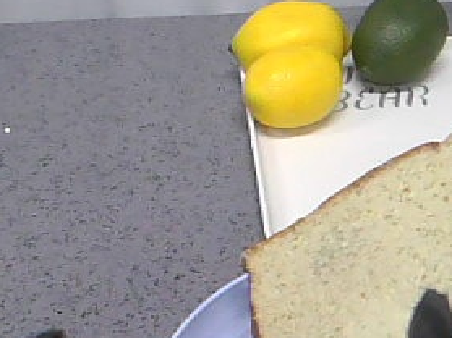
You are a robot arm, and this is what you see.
1. Which half of the photo could you skip when looking for the yellow lemon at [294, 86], right or left? Return JSON.
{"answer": "left"}
2. If the photo were mistakenly rotated 180 degrees and then flipped left-to-right, which side of centre would the yellow lemon be on, left or right? Return JSON.
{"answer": "right"}
